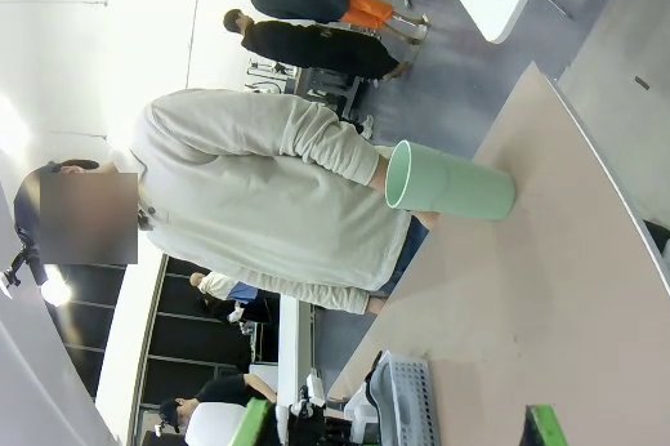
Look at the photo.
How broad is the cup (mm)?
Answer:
about 74 millimetres
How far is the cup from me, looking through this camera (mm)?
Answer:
about 558 millimetres
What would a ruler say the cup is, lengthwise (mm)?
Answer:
about 172 millimetres
